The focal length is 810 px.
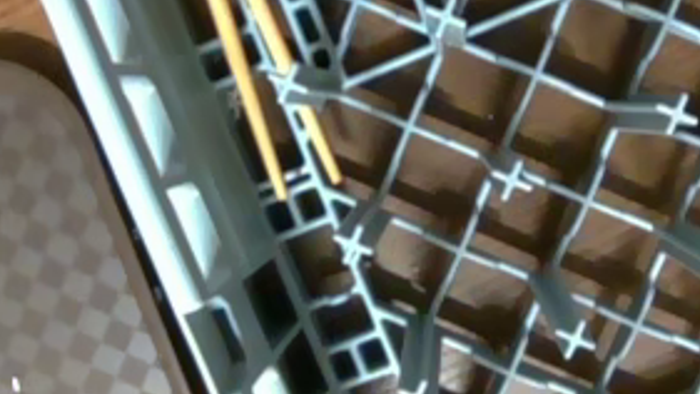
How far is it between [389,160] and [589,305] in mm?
101

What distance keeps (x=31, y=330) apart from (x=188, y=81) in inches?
5.58

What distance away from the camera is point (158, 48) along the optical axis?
30.2 centimetres

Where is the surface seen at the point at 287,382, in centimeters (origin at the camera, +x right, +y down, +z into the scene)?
(-2.3, 6.9, 30.4)

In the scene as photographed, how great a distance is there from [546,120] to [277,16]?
0.12 m

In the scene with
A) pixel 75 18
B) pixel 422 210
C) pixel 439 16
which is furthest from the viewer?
pixel 422 210

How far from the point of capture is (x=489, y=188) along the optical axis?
321mm

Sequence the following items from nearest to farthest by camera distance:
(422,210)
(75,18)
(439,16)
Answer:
(75,18), (439,16), (422,210)

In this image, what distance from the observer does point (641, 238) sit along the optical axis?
33.0 cm

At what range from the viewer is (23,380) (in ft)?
1.22

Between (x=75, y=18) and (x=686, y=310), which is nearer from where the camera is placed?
(x=75, y=18)

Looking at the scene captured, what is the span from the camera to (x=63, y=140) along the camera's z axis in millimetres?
357

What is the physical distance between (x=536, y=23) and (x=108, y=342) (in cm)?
23.0

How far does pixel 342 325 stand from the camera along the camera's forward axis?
1.124ft

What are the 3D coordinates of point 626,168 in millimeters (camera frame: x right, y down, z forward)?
(113, -12, 326)

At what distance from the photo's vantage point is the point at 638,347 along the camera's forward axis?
1.087ft

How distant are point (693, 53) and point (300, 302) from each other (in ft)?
0.61

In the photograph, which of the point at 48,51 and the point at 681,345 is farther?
the point at 48,51

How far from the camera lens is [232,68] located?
1.059ft

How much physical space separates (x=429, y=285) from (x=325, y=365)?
2.15 inches

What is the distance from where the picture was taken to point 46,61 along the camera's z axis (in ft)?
1.17

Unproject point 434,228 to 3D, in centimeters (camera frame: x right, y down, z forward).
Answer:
(3.6, 1.3, 33.7)

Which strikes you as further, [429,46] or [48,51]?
[48,51]
